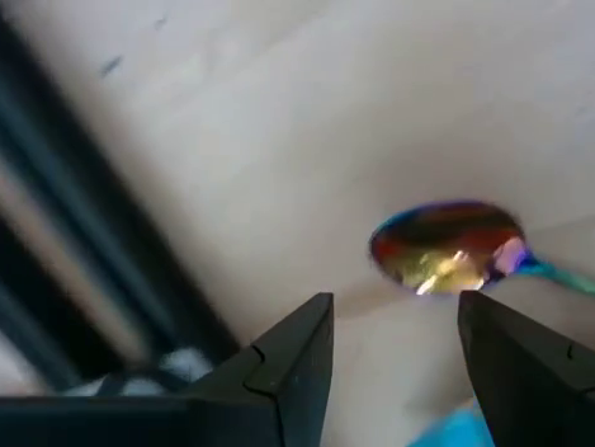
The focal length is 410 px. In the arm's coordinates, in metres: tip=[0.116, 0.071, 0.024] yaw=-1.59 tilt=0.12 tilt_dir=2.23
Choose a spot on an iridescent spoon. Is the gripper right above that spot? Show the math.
Iridescent spoon: pixel (448, 246)
Going straight down, the gripper lands at: (393, 274)
Error right in the picture: about 0.016 m
Error up in the picture: about 0.009 m
Picture right, in the arm's axes = (cos(yaw), sin(yaw)) = (cos(-1.59), sin(-1.59)) = (-0.019, -1.000)
Picture up, in the arm's axes = (-sin(yaw), cos(yaw)) = (1.000, -0.019)
Move = error right * picture right + error up * picture up = 0.016 * (-0.019, -1.000) + 0.009 * (1.000, -0.019) = (0.009, -0.016) m
New position = tip + move = (0.116, 0.071) + (0.009, -0.016) = (0.125, 0.055) m
Distance to move = sqrt(0.009^2 + (-0.016)^2) = 0.018 m
Lined up (within 0.02 m)? 0.018 < 0.02, so yes
